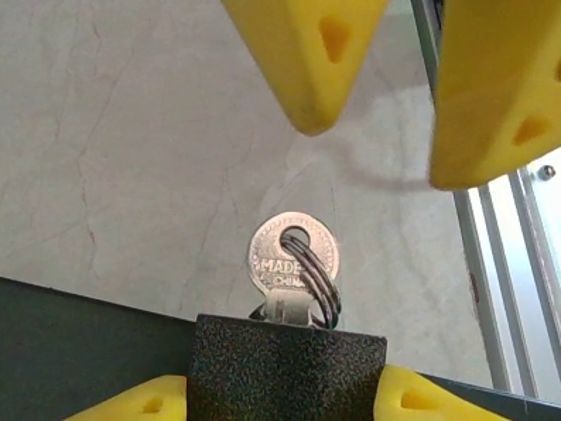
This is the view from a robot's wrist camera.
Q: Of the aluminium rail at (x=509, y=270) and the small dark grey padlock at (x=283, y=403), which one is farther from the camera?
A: aluminium rail
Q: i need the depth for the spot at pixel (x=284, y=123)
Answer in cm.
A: 36.7
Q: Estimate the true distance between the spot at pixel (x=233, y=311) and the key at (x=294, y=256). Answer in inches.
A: 8.3
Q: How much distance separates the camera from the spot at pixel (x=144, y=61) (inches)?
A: 13.9
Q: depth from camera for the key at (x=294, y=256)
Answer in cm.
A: 9.9
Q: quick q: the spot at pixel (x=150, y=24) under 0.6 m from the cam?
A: yes
